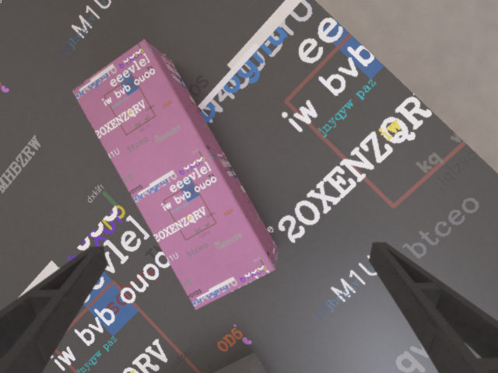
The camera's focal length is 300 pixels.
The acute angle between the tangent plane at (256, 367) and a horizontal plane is 90 deg.
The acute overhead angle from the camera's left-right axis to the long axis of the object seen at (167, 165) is 60 deg.
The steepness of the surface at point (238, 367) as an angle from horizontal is 90 deg.
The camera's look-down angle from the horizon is 81 deg.
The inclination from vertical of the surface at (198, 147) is 90 deg.
